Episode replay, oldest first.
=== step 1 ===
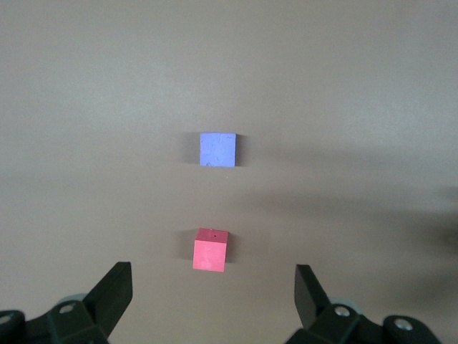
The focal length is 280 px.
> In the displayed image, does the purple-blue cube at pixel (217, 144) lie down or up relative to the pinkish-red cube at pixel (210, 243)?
Up
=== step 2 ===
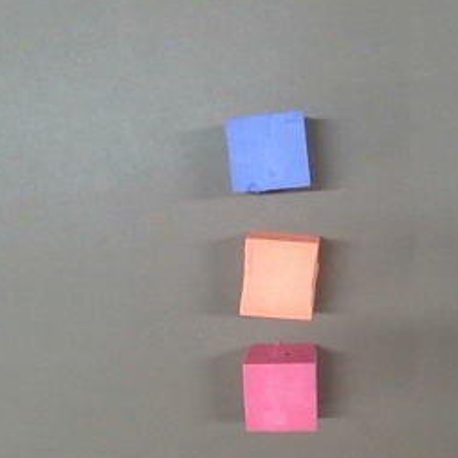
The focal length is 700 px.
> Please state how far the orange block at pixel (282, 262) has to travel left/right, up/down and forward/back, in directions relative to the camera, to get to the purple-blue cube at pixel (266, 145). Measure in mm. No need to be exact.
13 millimeters to the left, 92 millimeters up, 14 millimeters back
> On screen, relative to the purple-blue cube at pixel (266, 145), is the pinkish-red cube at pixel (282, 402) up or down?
Down
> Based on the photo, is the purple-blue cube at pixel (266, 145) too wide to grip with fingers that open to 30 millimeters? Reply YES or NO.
YES
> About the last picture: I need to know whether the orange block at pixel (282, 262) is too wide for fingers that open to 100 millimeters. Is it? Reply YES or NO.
NO
